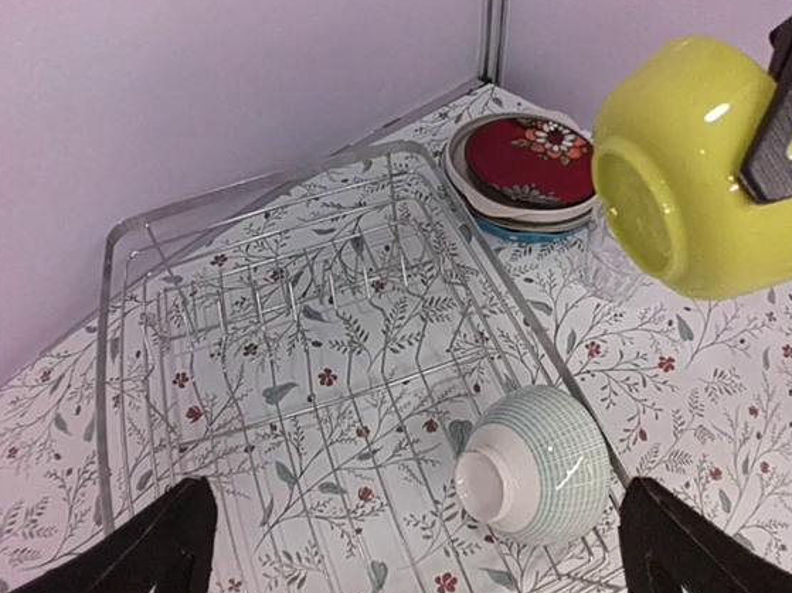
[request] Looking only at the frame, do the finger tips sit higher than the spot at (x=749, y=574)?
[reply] yes
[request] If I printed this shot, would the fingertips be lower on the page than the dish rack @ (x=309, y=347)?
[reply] yes
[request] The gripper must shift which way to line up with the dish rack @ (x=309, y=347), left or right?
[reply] left
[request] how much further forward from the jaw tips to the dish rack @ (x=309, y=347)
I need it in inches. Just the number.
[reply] 11.6
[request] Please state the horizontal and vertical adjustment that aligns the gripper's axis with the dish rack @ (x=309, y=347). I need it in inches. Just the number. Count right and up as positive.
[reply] [-3.9, -6.5]
